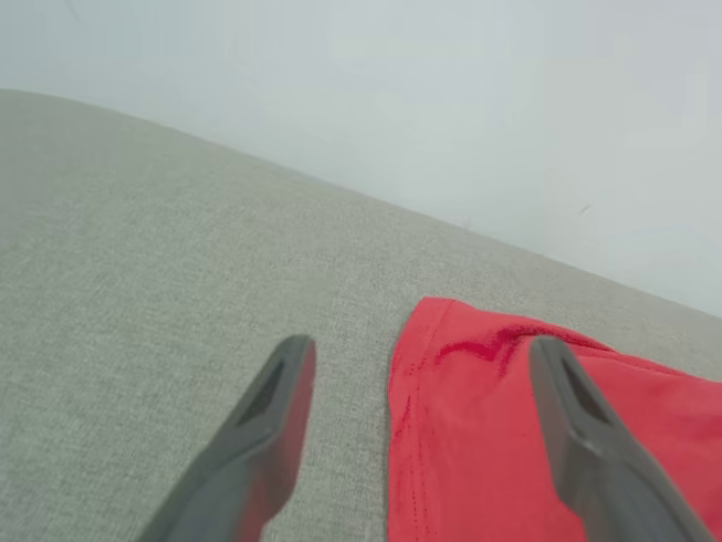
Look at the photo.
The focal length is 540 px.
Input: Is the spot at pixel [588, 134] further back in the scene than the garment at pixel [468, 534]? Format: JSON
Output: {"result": true}
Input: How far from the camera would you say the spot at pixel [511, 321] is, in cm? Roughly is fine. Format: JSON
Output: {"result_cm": 28}
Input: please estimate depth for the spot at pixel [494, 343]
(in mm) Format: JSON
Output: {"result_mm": 272}
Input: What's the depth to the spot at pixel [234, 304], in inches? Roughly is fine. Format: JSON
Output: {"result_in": 11}
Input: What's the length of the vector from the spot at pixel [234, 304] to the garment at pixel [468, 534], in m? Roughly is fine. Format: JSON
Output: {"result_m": 0.15}
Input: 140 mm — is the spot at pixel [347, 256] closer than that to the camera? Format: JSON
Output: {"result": false}
